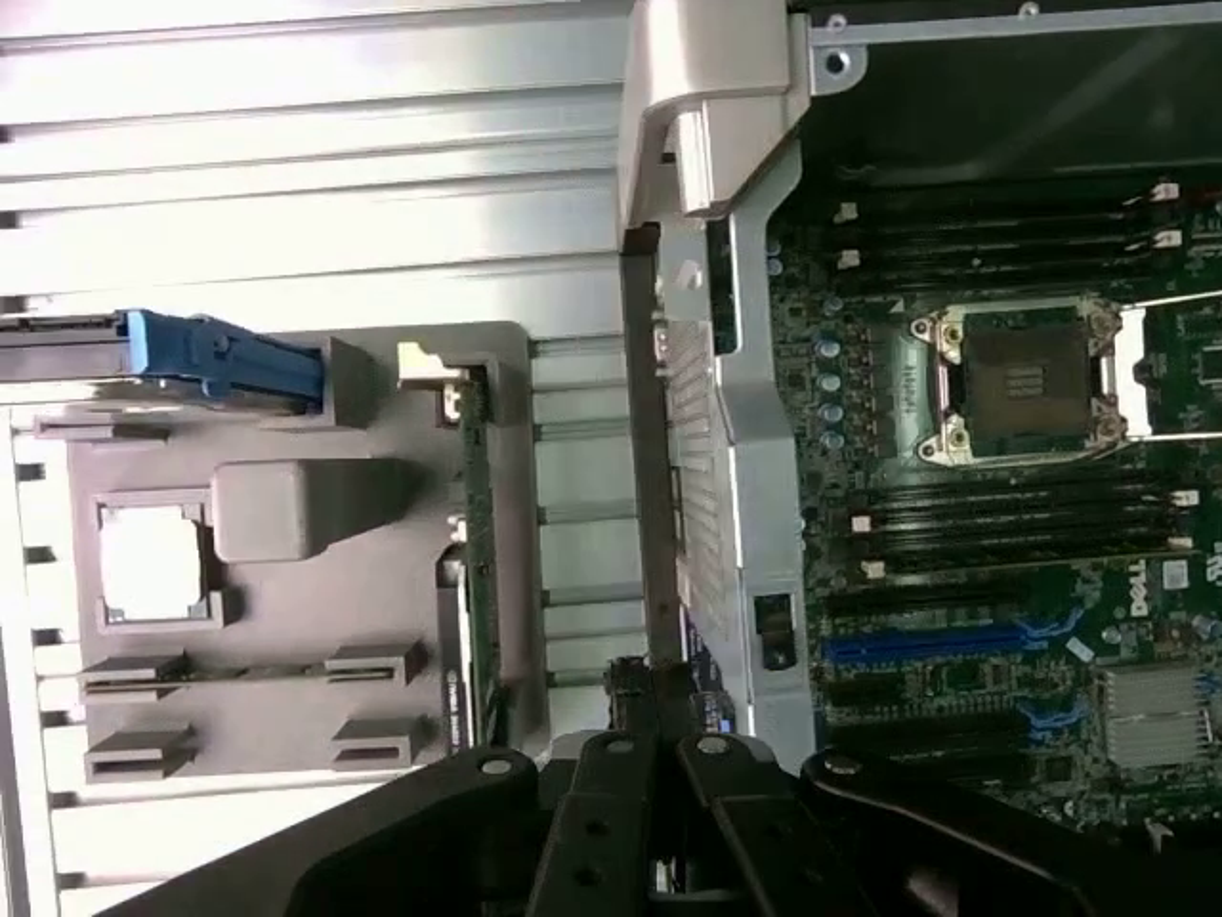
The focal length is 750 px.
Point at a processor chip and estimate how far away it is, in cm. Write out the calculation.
Position in the image: (1024, 373)
Endpoints: (965, 384), (1089, 379)
Span in pixels = √((1089 - 965)² + (384 - 379)²) = 124 px
Physical span ≈ 5.8 cm
Depth = focal length × physical span / span in pixels = 750 × 5.8 / 124 = 35.1 cm
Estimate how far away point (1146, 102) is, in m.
0.264
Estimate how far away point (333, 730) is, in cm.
35.3
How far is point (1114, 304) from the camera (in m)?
0.338
